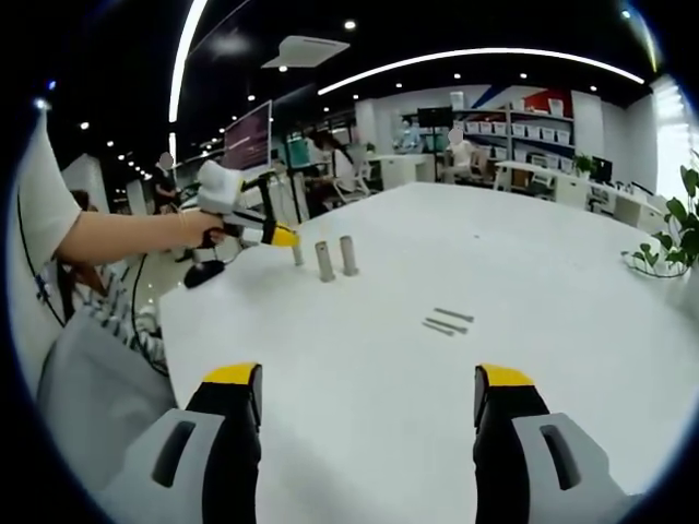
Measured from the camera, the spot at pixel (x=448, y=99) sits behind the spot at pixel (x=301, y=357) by 3752 mm.
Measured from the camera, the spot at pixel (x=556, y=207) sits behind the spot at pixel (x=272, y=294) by 263 mm.
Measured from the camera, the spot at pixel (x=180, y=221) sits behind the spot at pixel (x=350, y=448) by 115 mm.
